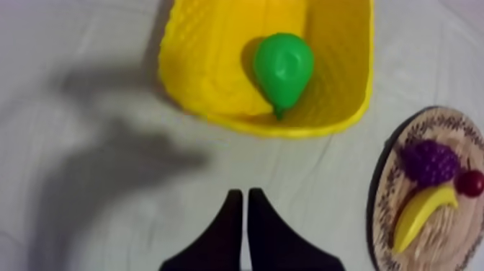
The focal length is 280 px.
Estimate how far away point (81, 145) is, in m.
0.308
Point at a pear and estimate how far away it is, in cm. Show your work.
Position in the image: (283, 67)
Endpoints: (265, 38), (301, 95)
Apparent span = sqrt((301 - 265)^2 + (95 - 38)^2) = 67 px
Actual span ≈ 7.8 cm
Depth = focal length * actual span / apparent span = 280 * 7.8 / 67 = 32.6 cm
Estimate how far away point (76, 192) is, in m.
0.302
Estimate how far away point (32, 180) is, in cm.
29.3
